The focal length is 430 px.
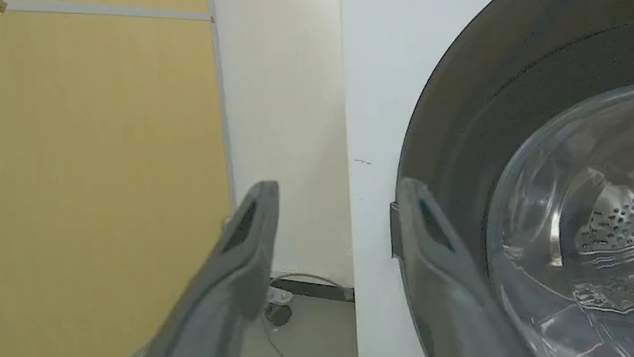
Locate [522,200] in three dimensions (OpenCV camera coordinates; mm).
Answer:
(217, 24, 436)

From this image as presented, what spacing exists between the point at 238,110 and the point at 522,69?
0.861 m

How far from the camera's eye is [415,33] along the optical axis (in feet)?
1.312

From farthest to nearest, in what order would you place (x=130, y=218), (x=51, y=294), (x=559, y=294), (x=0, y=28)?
(x=130, y=218) → (x=51, y=294) → (x=0, y=28) → (x=559, y=294)

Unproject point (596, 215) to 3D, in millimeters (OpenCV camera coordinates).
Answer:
(291, 39, 422)

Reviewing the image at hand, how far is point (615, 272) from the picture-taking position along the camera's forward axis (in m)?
0.428

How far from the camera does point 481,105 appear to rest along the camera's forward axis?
37.7 centimetres

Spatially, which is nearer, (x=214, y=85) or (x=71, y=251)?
(x=71, y=251)

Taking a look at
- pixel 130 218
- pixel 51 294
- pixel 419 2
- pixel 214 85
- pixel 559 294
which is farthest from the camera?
pixel 214 85

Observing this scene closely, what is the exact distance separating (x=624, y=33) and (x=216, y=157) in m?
0.960

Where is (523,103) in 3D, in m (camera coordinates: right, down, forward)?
(0.189, -0.069, 0.376)

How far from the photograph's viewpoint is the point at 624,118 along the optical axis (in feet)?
1.213

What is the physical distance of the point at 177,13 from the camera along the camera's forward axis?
3.178ft

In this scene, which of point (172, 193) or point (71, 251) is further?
point (172, 193)

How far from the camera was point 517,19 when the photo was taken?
338 millimetres

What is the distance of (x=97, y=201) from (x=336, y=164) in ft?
1.720

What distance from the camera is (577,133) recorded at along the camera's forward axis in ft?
1.284

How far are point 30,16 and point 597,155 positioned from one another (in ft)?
2.702

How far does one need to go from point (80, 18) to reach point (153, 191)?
366mm

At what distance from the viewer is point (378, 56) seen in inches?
16.53

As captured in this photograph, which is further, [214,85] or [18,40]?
[214,85]

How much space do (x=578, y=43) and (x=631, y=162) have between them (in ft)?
0.467

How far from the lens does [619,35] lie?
32.2 cm
